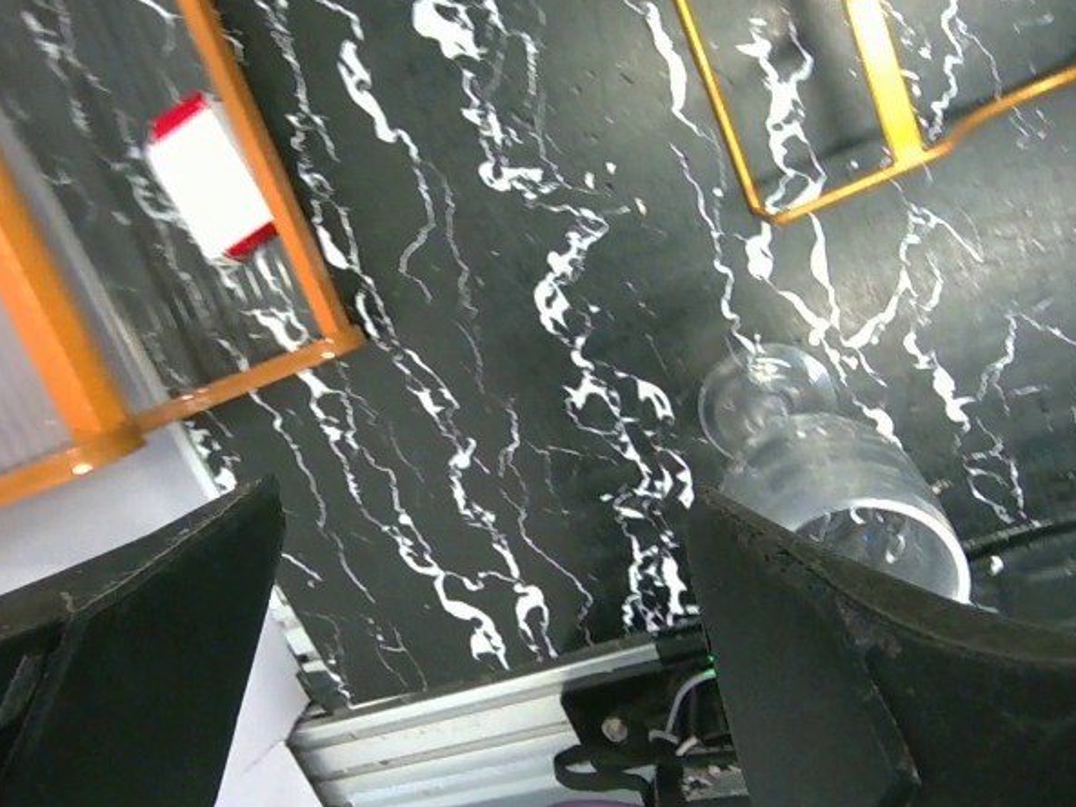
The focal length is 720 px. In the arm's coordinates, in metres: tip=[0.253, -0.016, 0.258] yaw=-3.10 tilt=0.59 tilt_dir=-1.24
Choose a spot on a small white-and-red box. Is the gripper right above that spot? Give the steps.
Small white-and-red box: pixel (197, 159)
Where the gripper would land: (575, 306)
Offset right in the picture: about -0.199 m
Offset up in the picture: about 0.074 m
Picture right, in the arm's axes = (cos(yaw), sin(yaw)) = (cos(-3.10), sin(-3.10)) = (-0.999, -0.042)
Picture up, in the arm's axes = (-sin(yaw), cos(yaw)) = (0.042, -0.999)
Move = offset right * picture right + offset up * picture up = -0.199 * (-0.999, -0.042) + 0.074 * (0.042, -0.999) = (0.202, -0.066) m
Target = tip + move = (0.253, -0.016) + (0.202, -0.066) = (0.455, -0.082) m
Length of the move = sqrt(0.202^2 + (-0.066)^2) = 0.213 m
Lined up (within 0.02 m)? 0.213 >= 0.02, so no
